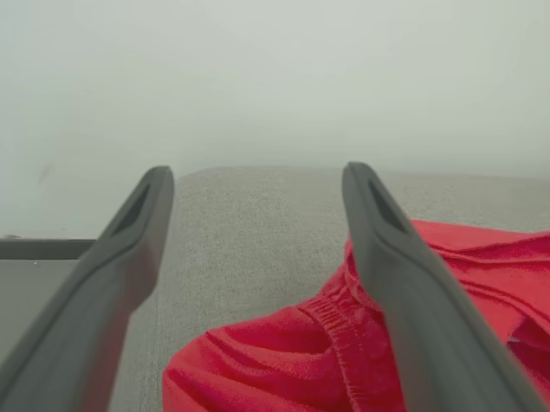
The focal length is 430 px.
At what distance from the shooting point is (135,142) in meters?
0.678

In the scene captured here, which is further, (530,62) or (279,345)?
(530,62)

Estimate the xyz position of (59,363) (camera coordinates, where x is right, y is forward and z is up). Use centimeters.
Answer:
(-3.2, 6.2, -2.3)

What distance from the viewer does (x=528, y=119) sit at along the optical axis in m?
0.816

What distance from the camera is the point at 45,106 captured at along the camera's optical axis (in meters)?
0.608

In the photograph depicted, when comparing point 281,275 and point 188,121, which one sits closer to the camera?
point 281,275

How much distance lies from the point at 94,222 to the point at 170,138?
0.222 m

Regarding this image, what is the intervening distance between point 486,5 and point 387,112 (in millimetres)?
215

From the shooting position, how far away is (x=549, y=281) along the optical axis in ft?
0.655

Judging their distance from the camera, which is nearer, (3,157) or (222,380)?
(222,380)

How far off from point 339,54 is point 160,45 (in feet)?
0.893

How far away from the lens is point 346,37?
642 millimetres

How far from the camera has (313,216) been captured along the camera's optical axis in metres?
0.418

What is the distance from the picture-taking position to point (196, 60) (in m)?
0.613

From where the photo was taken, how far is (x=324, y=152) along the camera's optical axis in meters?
0.771

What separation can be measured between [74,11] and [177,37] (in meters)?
0.143

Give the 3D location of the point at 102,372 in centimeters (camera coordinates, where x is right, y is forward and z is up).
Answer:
(-2.8, 6.9, -2.7)

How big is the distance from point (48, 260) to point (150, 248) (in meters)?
0.792

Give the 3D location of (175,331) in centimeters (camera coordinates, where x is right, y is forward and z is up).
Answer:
(-7.3, 31.5, -9.1)

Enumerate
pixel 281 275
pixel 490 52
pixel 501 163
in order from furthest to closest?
1. pixel 501 163
2. pixel 490 52
3. pixel 281 275

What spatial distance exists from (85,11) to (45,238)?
0.428 m

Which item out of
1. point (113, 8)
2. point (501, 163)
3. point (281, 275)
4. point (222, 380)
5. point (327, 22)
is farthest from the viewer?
point (501, 163)

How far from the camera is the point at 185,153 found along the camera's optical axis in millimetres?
711
